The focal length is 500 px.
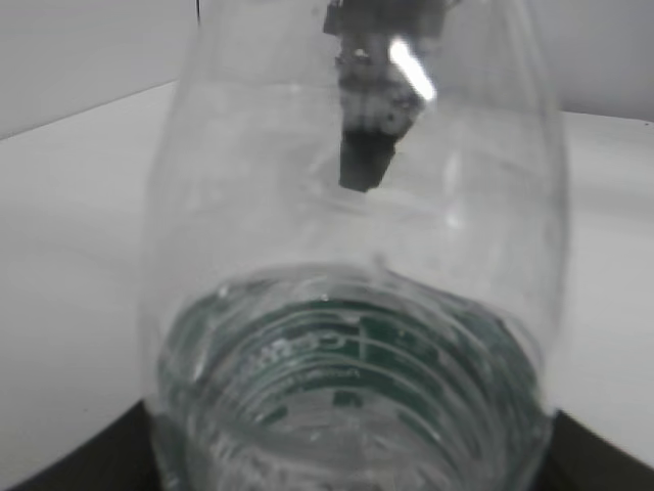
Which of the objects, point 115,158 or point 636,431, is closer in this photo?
point 636,431

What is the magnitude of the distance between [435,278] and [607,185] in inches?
7.70

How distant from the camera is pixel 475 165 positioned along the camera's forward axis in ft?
1.33

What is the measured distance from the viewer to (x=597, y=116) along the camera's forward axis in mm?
544

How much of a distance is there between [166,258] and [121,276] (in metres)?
0.03

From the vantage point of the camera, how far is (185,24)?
0.62m

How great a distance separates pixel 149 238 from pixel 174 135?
16.2 centimetres

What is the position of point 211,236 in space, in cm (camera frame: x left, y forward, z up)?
(7.0, 30.5, -0.5)

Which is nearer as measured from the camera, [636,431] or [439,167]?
[636,431]

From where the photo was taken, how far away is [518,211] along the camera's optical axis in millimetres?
348

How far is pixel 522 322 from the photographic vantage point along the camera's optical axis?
9.71 inches

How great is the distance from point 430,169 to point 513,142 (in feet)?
0.34

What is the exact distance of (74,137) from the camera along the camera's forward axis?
43.0cm

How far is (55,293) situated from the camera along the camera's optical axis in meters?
0.24

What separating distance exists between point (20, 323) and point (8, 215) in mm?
115

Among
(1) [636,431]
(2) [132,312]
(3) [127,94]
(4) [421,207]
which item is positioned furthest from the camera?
(3) [127,94]

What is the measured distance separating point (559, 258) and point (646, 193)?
133 millimetres

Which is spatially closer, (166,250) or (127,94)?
(166,250)

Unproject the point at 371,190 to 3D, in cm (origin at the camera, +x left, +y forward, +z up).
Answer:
(-3.2, 36.2, 2.7)

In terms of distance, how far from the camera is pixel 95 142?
1.382 feet

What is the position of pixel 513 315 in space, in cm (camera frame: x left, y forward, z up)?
(-9.3, 25.2, -4.3)

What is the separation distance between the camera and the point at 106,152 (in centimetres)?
40.5

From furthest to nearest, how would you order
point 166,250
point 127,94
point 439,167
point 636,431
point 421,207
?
point 127,94 → point 439,167 → point 421,207 → point 166,250 → point 636,431
